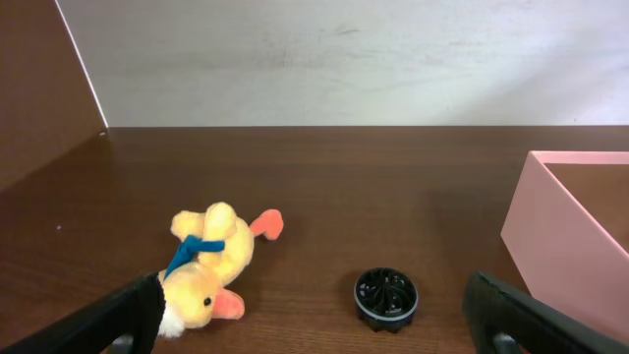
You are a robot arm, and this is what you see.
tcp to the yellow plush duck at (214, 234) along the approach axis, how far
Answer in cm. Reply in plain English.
The yellow plush duck: 15.6 centimeters.
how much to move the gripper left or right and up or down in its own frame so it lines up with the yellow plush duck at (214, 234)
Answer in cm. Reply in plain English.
You'd move 8.8 centimeters left and 9.4 centimeters down.
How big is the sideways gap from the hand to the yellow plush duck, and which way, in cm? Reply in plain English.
For the yellow plush duck: 8.8 centimeters left.
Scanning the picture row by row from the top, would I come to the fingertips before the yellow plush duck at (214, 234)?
No.
